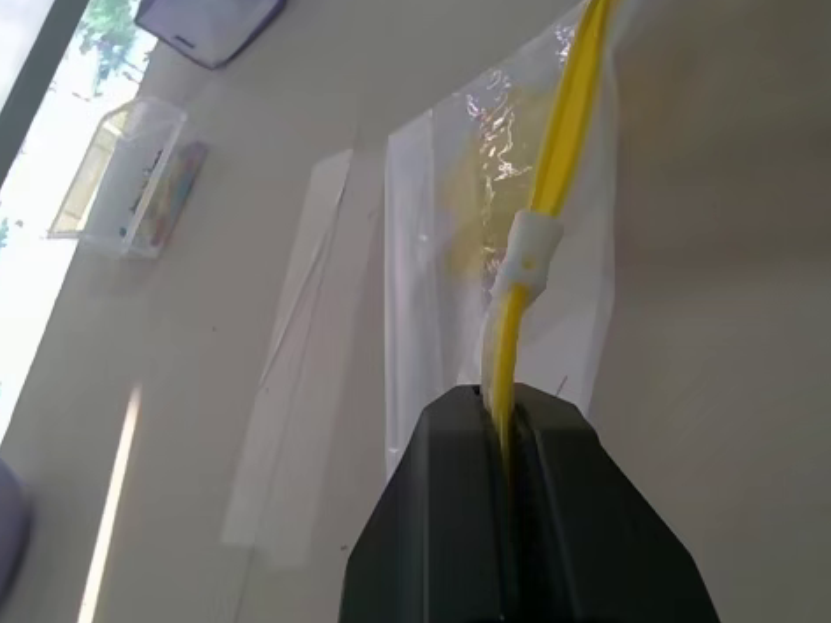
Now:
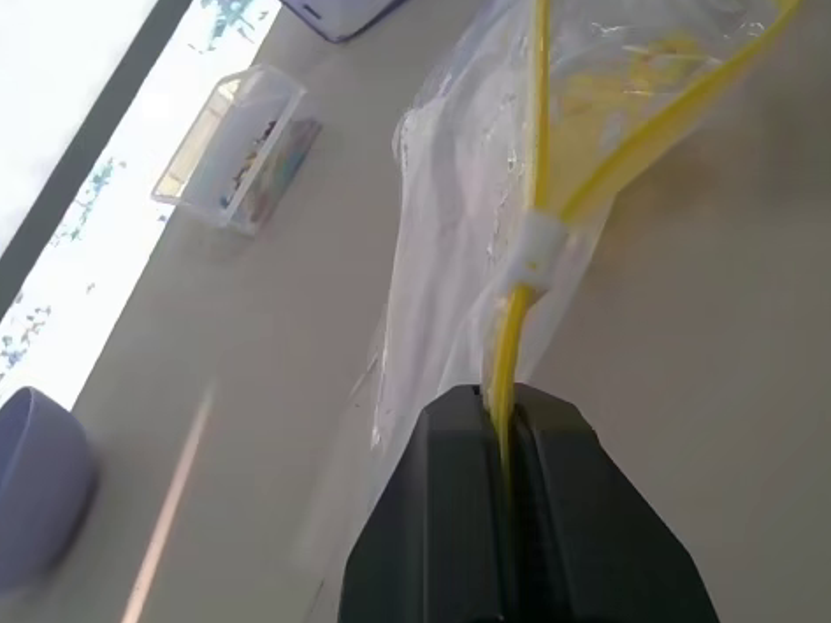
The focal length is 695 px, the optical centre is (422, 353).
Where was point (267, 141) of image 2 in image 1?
[156, 168]
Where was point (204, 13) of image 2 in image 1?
[85, 59]
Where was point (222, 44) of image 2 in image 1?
[108, 89]
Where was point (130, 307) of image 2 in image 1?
[43, 351]
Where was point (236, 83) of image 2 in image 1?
[120, 117]
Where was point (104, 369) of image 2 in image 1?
[24, 414]
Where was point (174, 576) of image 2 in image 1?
[118, 585]
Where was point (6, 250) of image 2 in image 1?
out of view
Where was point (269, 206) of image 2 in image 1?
[167, 229]
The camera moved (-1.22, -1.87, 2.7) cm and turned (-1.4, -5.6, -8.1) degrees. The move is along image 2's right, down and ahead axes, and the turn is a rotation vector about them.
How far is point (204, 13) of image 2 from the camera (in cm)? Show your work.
Match in image 1: (85, 59)
Lens distortion: small
Corrected for the turn = (85, 59) rotated by (1.4, 5.6, 8.1) degrees = (206, 12)
Disparity in x = 206 − 204 = 2 px, too small to triangulate
Depth ≈ 84.3 cm
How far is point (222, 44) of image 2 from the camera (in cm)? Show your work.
Match in image 1: (108, 89)
Lens distortion: small
Corrected for the turn = (108, 89) rotated by (1.4, 5.6, 8.1) degrees = (223, 43)
Disparity in x = 223 − 222 = 1 px, too small to triangulate
Depth ≈ 86.6 cm
